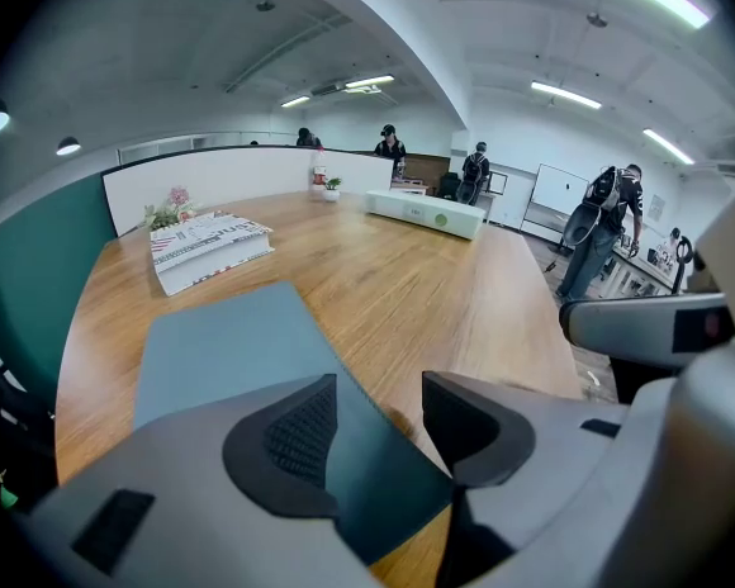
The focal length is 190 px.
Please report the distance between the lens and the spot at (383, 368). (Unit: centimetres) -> Roughly 13.8 cm from the viewpoint.
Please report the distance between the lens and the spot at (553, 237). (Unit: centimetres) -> Roughly 303.5 cm from the viewpoint.
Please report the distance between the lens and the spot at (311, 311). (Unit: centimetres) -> Roughly 18.3 cm from the viewpoint.
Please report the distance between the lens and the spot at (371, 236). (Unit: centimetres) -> Roughly 36.6 cm from the viewpoint.
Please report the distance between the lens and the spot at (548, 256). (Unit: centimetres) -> Roughly 252.0 cm from the viewpoint.
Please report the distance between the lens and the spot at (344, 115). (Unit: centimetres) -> Roughly 403.9 cm from the viewpoint.
